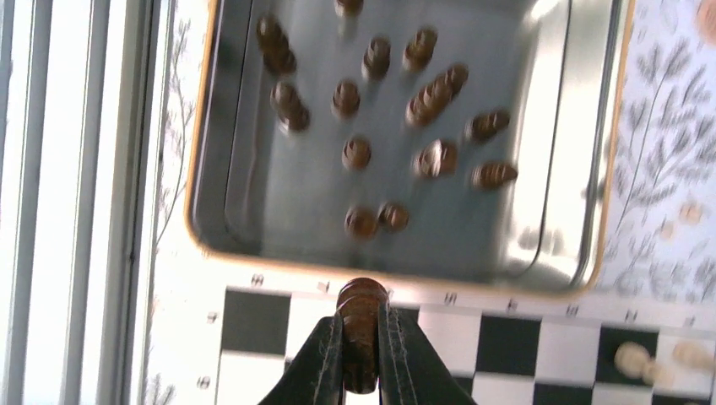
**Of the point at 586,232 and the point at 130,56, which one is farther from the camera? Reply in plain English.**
The point at 130,56 is further away.

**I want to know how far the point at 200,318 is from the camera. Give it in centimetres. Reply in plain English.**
Approximately 20.4 centimeters.

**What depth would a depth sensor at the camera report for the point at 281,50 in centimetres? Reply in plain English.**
The point at 281,50 sits about 17.6 centimeters away.

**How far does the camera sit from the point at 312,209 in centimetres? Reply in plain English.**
About 20.5 centimeters.

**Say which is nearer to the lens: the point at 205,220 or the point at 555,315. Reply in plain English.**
The point at 205,220, it seems.

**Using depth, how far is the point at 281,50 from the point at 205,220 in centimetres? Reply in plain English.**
My estimate is 8.9 centimeters.

